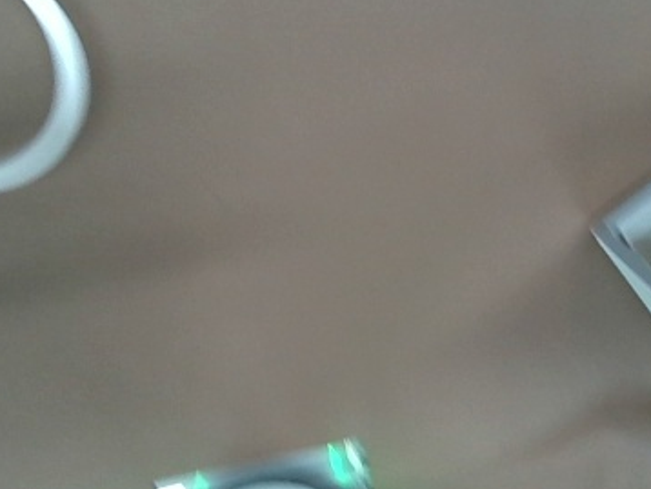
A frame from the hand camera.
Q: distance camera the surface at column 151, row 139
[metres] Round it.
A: Roughly 0.52 meters.
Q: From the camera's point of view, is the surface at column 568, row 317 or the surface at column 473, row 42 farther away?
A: Farther: the surface at column 568, row 317
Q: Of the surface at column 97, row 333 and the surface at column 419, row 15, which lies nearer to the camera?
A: It looks like the surface at column 419, row 15 is nearer.
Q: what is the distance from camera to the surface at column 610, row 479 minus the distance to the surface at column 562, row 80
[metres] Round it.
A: The surface at column 610, row 479 is 0.22 meters farther back.
